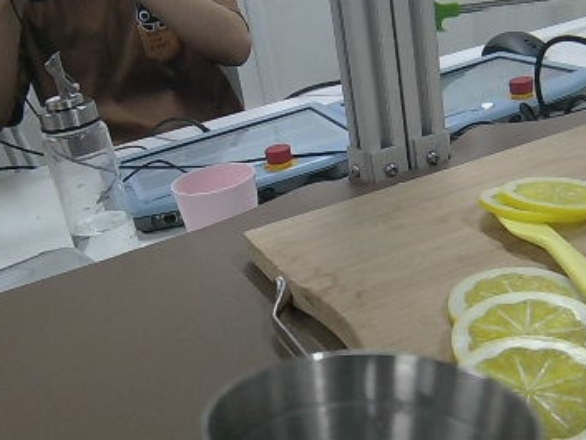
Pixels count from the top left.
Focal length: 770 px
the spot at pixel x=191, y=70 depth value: 147.3 cm
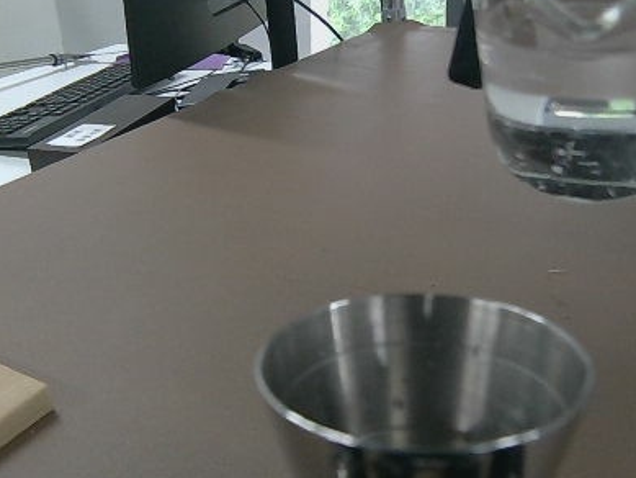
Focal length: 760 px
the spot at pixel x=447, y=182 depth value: 69.5 cm
